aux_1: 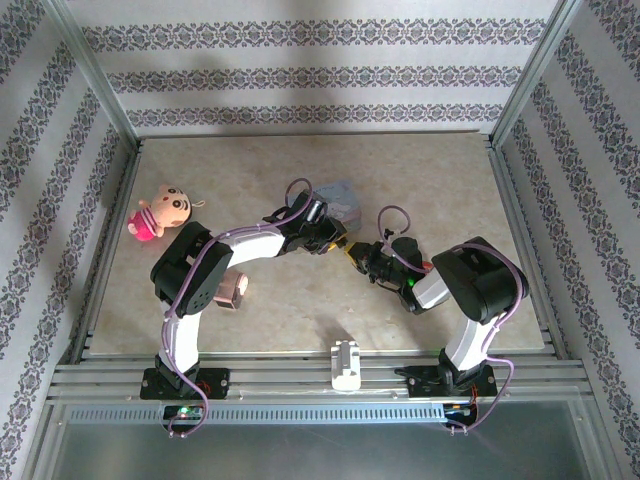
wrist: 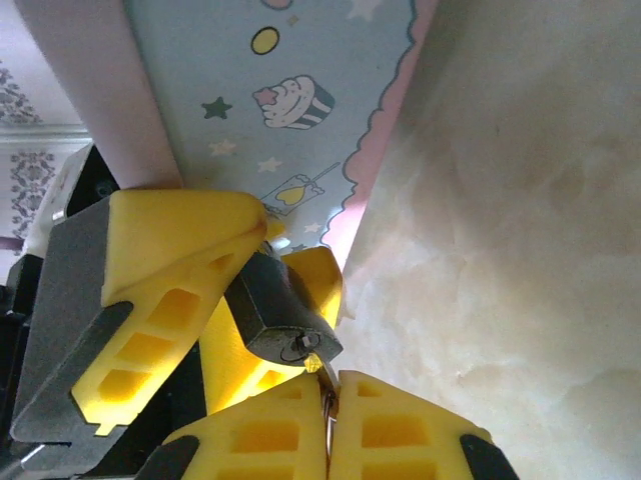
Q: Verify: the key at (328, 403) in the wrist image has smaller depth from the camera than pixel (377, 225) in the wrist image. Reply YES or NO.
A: YES.
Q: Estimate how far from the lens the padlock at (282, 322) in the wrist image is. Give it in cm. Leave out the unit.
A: 9.2
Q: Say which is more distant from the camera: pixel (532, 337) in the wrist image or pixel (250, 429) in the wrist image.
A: pixel (532, 337) in the wrist image
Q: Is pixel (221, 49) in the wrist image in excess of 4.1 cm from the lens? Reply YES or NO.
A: YES.
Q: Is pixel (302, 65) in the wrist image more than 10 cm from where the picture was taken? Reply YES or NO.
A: NO.
